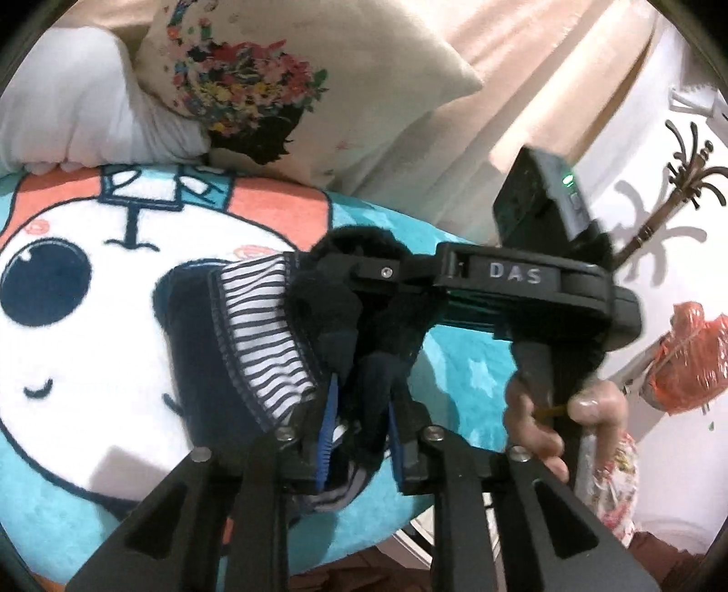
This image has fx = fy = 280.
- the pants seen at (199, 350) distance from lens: 5.2 in
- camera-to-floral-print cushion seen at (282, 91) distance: 7.8 in
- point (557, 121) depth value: 15.6 in
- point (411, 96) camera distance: 9.5 in
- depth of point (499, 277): 3.5 in
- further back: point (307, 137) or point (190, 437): Point (307, 137)
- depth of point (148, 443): 4.3 in
